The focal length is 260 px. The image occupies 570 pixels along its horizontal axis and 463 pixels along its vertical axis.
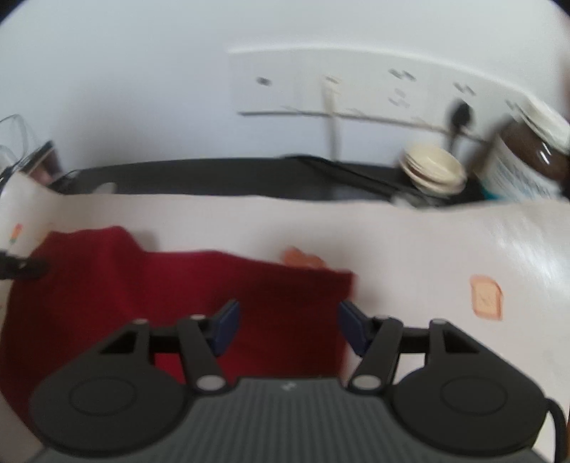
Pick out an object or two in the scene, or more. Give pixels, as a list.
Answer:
- brown jar (531, 157)

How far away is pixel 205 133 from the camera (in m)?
0.345

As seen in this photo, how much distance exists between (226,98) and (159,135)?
12.8 centimetres

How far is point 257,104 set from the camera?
0.989ft

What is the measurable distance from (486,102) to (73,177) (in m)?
0.686

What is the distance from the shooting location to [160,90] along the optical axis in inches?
11.57

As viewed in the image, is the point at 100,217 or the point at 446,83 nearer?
the point at 446,83

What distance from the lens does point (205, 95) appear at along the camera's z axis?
29.8cm

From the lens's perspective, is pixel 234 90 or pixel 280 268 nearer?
pixel 280 268

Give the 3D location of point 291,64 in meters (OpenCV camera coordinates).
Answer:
(0.005, -0.214, 0.253)

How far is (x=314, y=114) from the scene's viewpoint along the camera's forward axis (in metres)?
0.303

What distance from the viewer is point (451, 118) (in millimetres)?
258

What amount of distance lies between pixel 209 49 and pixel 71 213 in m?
0.312

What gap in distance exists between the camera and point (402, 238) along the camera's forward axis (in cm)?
25.2

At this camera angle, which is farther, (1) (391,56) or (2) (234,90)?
(2) (234,90)

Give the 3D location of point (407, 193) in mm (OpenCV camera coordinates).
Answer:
(143, -68, 290)

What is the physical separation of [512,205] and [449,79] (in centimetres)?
16.1

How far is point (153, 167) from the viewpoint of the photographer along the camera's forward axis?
363 millimetres
